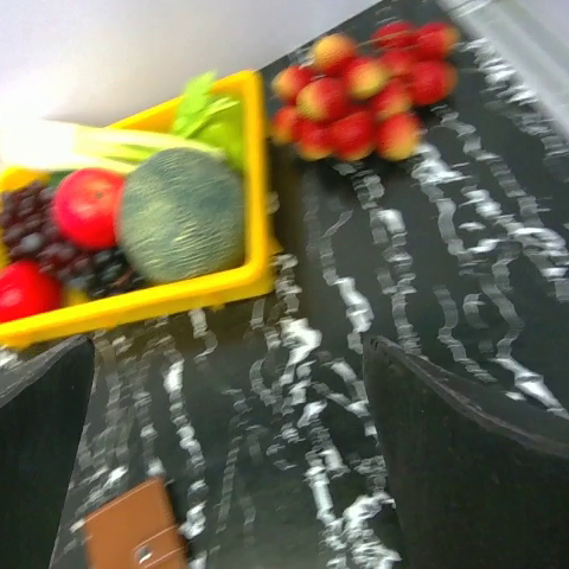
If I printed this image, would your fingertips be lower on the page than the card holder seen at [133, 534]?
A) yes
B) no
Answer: B
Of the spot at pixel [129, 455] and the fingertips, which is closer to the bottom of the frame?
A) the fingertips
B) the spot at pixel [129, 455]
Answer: B
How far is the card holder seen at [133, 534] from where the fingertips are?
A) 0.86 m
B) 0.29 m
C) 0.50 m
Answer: B
